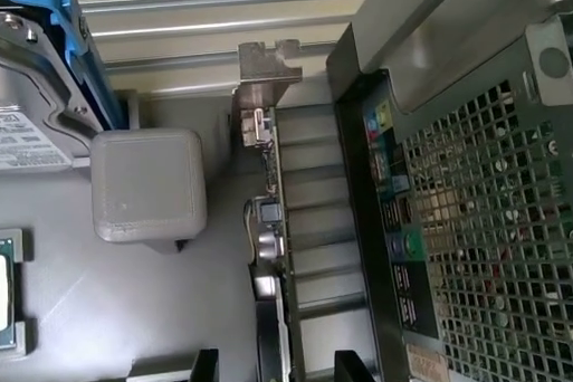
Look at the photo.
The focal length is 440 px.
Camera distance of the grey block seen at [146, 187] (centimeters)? 11.0cm
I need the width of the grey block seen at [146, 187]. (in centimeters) 2.8cm
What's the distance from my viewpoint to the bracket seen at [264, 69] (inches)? 5.2in
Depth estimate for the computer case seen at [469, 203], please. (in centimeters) 17.3cm
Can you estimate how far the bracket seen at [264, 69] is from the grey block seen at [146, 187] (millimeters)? 51mm
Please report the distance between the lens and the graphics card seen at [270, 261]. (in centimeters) 17.3cm
